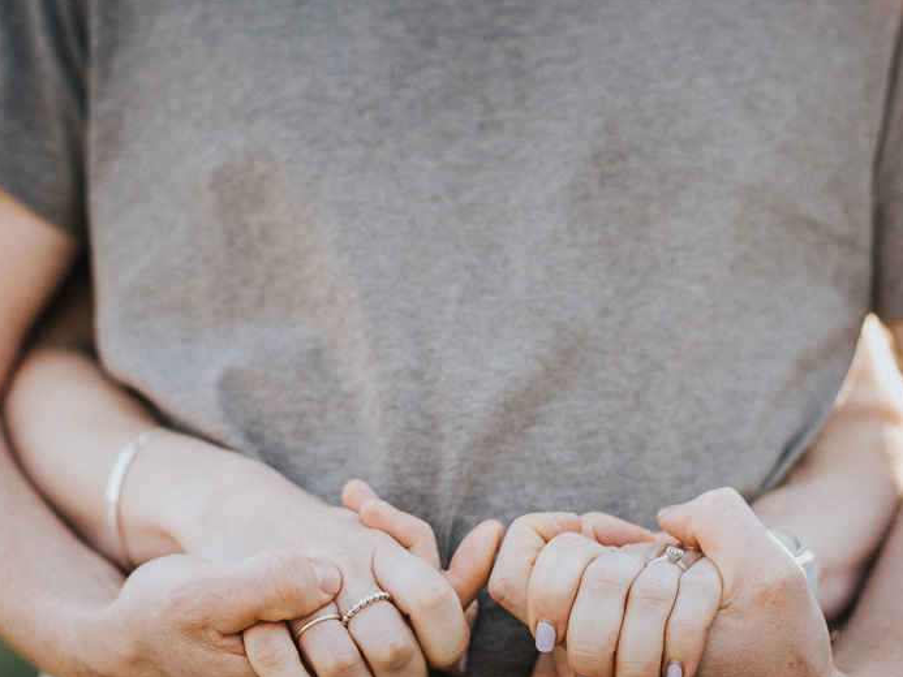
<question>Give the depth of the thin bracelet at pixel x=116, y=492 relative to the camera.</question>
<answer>The thin bracelet at pixel x=116, y=492 sits about 49.3 centimetres away.</answer>
